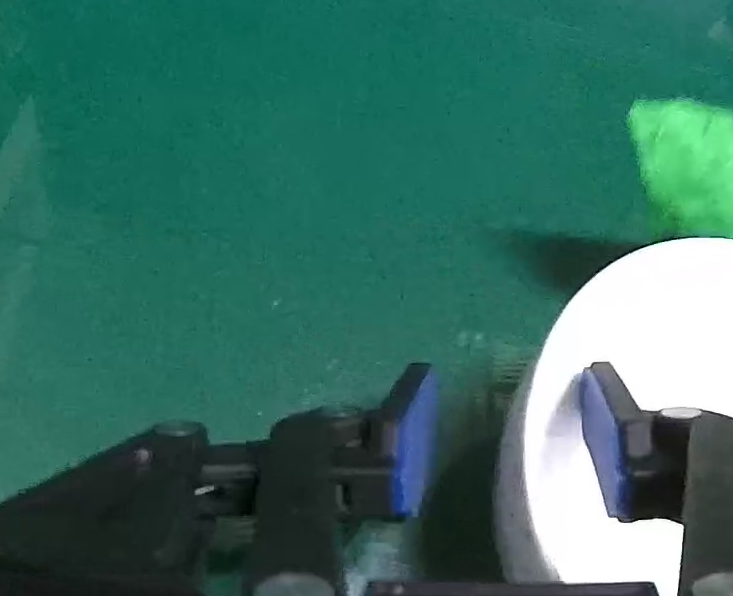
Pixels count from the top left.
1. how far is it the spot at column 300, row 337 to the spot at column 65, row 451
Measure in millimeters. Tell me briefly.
I get 64 mm.
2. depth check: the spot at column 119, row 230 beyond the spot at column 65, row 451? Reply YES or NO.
YES
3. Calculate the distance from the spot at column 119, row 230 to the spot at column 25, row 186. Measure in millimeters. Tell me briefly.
Estimated: 32 mm.
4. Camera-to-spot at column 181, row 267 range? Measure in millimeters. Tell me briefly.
About 186 mm from the camera.
